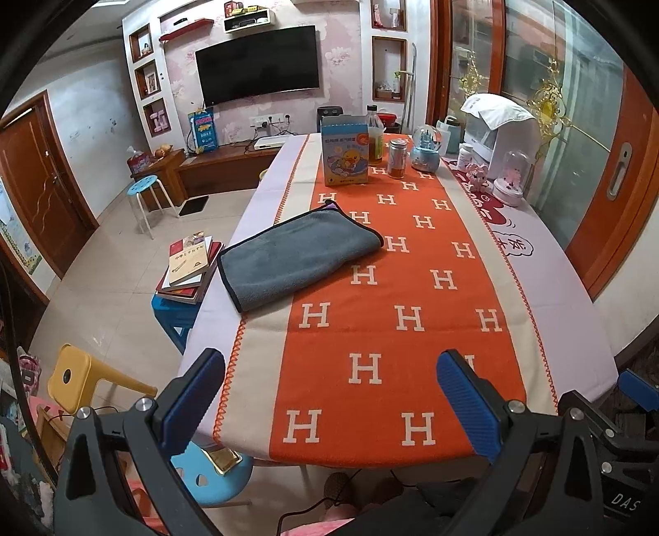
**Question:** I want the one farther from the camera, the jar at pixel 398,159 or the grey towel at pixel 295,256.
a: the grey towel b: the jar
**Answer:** b

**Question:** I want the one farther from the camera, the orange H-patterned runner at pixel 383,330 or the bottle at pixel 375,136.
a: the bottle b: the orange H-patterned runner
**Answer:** a

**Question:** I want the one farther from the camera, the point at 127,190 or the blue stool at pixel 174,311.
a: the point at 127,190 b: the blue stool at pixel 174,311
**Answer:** a

